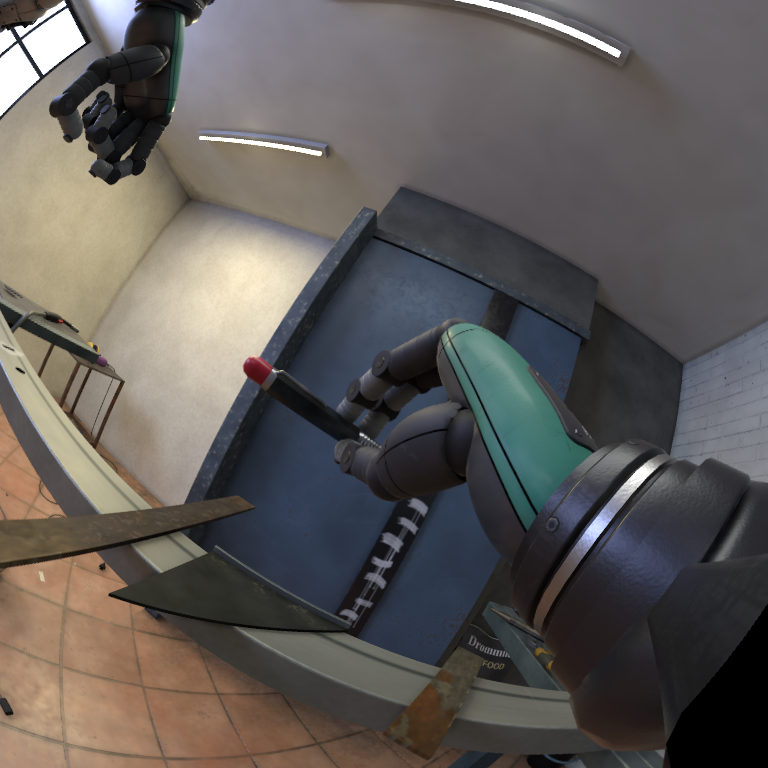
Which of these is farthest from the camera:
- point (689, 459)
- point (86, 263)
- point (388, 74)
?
point (86, 263)

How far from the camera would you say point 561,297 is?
1.536m

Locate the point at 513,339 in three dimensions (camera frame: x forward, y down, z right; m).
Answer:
(1.402, -0.202, 0.588)

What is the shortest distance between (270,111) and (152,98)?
6.635ft

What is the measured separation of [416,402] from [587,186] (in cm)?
128.4

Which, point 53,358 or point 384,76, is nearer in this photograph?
point 384,76

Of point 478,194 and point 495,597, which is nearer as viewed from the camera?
point 495,597

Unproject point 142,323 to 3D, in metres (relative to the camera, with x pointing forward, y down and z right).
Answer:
(2.441, -0.563, -2.247)

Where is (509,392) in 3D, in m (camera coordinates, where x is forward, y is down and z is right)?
(0.092, 0.003, 0.037)

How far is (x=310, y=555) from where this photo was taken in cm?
117.4

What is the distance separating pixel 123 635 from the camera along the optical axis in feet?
2.338

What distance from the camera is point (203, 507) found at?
32.3 centimetres

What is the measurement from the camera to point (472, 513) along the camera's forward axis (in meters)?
1.218

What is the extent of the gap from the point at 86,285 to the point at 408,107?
10.227 feet

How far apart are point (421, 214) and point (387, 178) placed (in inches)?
13.50

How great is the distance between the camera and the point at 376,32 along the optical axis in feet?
2.654

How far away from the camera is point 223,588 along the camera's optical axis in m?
0.199

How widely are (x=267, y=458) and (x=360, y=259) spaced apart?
3.300 ft

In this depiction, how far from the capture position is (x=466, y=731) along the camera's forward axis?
0.460 feet

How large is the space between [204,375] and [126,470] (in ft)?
3.692

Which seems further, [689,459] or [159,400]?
[159,400]

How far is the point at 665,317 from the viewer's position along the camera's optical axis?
145.2 centimetres

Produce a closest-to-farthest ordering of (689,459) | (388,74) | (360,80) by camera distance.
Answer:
(388,74) < (360,80) < (689,459)
